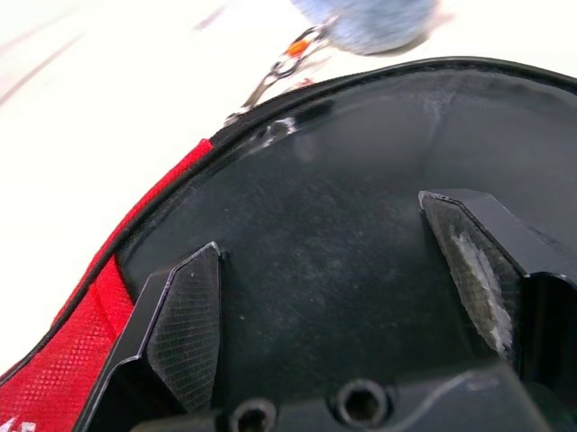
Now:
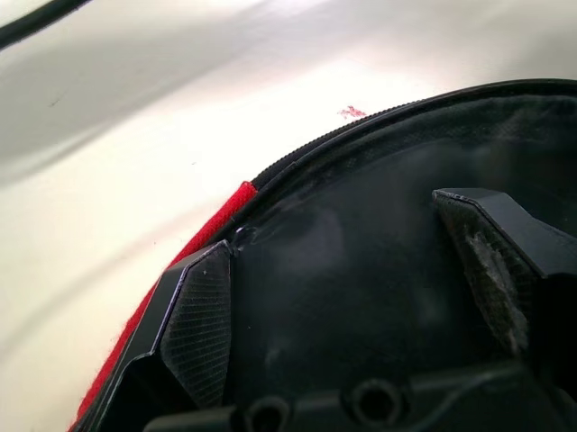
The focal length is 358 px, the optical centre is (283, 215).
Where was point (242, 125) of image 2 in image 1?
[214, 96]
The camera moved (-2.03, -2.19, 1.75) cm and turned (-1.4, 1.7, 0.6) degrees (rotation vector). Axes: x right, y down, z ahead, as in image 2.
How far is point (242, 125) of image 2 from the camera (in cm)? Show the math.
Match in image 1: (214, 96)
Lens distortion: small
Corrected for the turn = (214, 96) rotated by (1.4, -1.7, -0.6) degrees = (201, 86)
Parallax in x = 201 - 242 = -41 px
Pixels from centre = 201 - 283 = -82 px
Depth = (focal length * move right - pixels from centre * move ahead) / parallax = (358 * (-2.03) - (-82) * 1.75) / (-41) = (-726.74 - (-143.5)) / (-41) = -583.24 / (-41) = 14.2 cm
